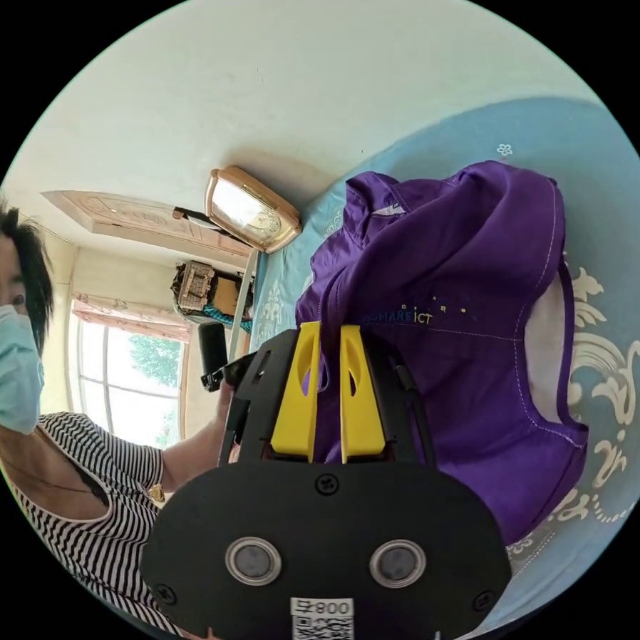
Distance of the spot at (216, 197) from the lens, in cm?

52.5 centimetres.

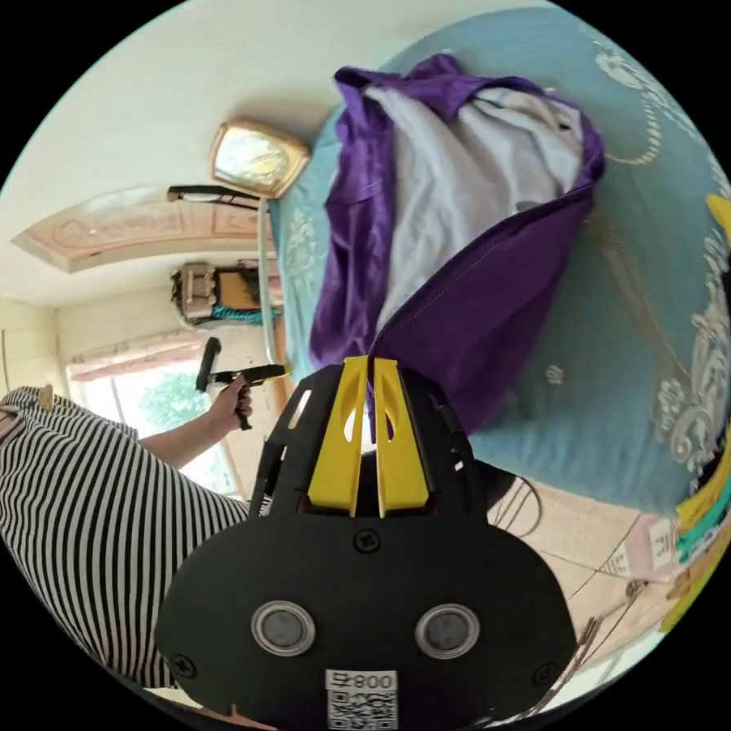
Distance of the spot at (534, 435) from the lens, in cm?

19.8 centimetres.

